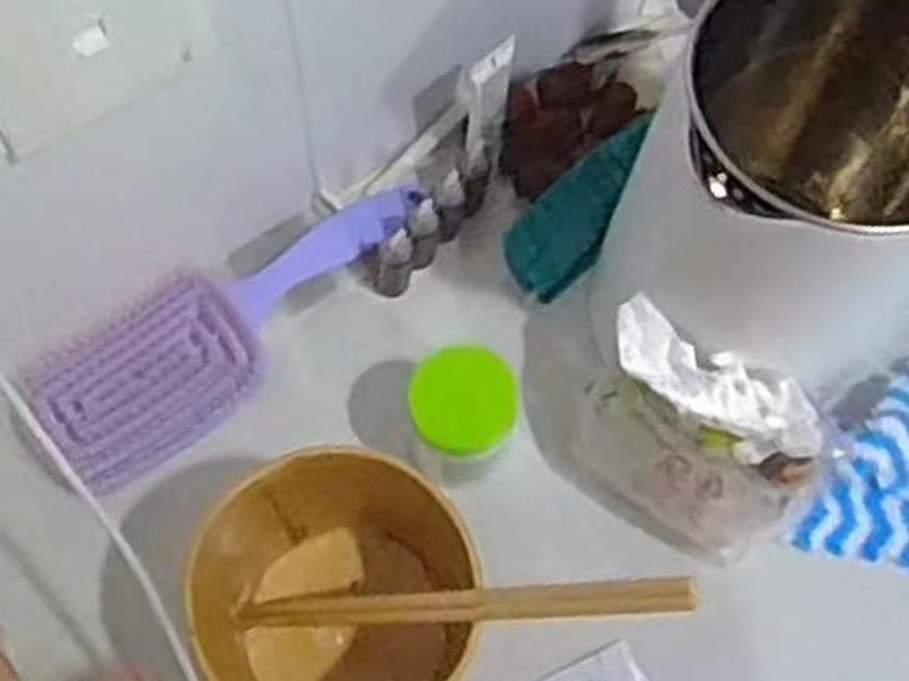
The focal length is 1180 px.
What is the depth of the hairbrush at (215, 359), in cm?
58.3
